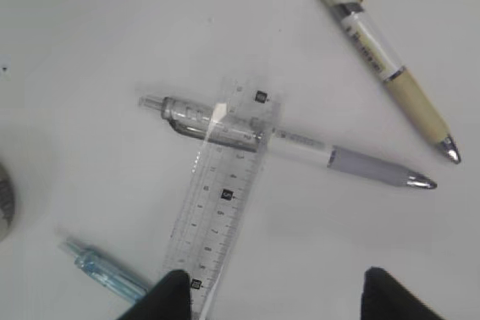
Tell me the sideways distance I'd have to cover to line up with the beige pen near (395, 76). Measured left/right from the fingertips, the beige pen near (395, 76) sits 55mm to the right.
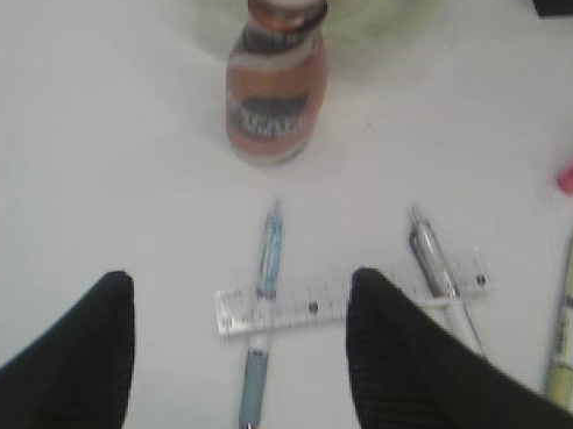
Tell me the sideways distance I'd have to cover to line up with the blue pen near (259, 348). Measured left/right from the fingertips, the blue pen near (259, 348) sits 12mm to the right.
